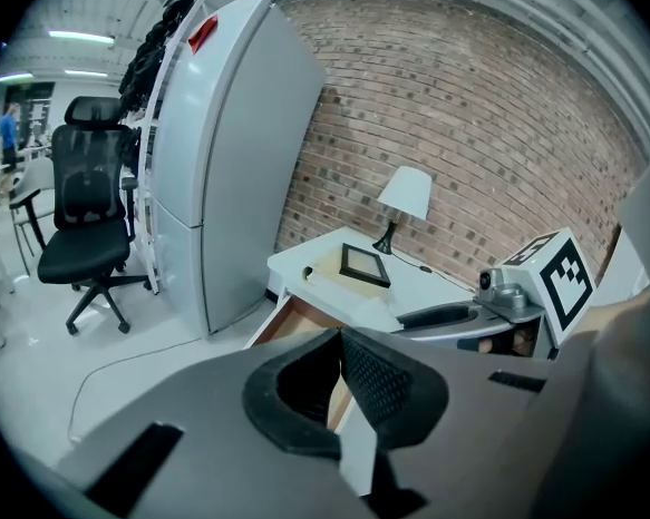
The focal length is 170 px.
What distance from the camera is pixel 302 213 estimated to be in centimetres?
99.0

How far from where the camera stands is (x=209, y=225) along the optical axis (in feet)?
1.84

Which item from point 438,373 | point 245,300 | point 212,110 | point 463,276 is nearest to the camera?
point 438,373

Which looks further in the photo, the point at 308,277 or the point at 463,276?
the point at 463,276

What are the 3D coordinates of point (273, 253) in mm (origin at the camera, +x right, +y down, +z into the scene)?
(-346, -39, 1113)

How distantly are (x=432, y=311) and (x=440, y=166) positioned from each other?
2.647ft

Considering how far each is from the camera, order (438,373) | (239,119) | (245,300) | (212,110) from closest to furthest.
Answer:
(438,373) → (212,110) → (239,119) → (245,300)

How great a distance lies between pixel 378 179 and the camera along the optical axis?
0.76 m

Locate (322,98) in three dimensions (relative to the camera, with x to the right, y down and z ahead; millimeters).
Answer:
(-25, -903, 712)

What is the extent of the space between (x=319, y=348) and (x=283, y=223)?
1.06 meters

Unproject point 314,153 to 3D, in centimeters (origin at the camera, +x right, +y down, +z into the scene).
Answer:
(-6.2, -59.7, 84.0)

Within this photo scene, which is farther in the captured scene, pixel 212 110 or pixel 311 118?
pixel 311 118

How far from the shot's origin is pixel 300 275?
1.180ft

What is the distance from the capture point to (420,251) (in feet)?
2.60

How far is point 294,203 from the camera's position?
3.247ft

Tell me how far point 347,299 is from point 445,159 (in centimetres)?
80.6

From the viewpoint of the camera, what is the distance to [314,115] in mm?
764

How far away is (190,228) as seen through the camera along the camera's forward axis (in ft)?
1.61

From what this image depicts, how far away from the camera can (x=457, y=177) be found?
610 mm

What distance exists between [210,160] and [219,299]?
654 mm

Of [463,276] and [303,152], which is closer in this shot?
[463,276]

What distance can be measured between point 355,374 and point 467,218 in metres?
0.92

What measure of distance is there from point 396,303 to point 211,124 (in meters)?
0.73
